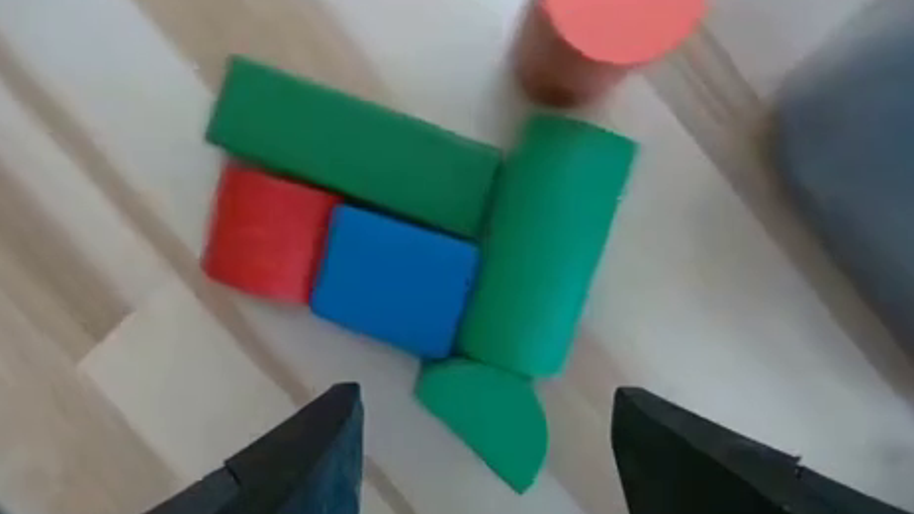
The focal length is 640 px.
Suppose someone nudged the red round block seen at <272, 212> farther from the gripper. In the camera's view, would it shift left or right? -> left
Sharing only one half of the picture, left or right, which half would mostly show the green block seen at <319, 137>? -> left
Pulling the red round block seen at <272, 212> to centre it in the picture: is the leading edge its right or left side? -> right
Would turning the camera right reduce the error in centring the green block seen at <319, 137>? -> no
